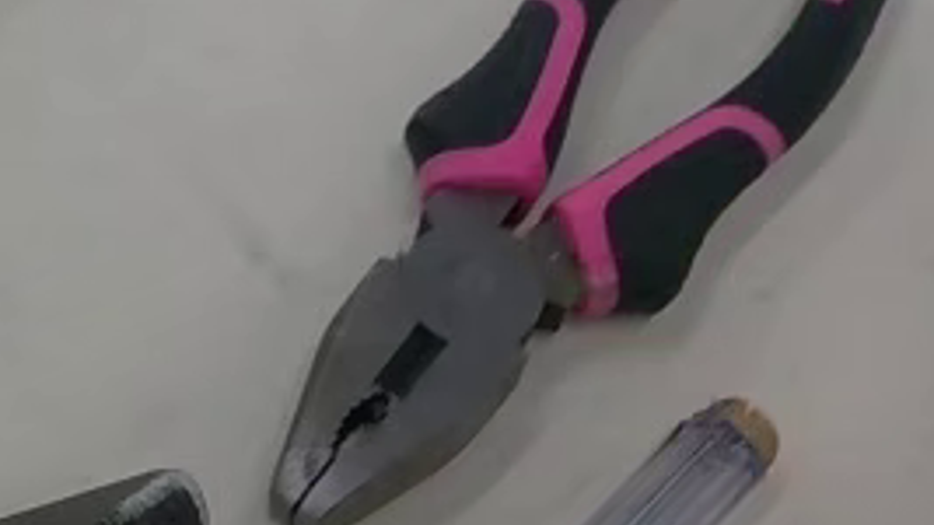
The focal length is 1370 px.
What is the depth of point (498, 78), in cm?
21.1
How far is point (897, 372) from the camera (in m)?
0.225
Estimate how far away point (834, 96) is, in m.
0.245
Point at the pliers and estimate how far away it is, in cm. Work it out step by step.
Position in the image: (421, 351)
Edge pixels: (443, 91), (677, 291)
Apparent size = √((677 - 443)² + (291 - 91)²) = 308 px
Real size ≈ 4.7 cm
Distance = focal length × real size / apparent size = 1370 × 4.7 / 308 = 20.9 cm
